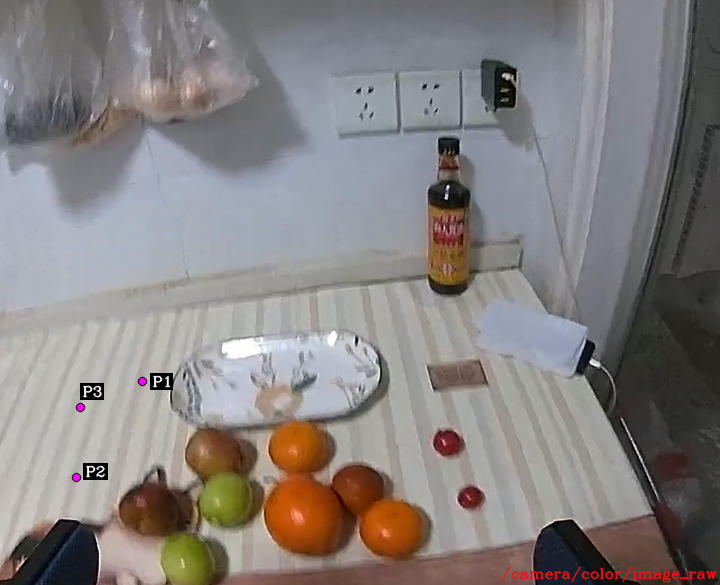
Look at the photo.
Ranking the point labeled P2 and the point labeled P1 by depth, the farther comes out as the point labeled P1.
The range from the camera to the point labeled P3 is 0.67 m.
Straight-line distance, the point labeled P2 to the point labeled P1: 0.18 m.
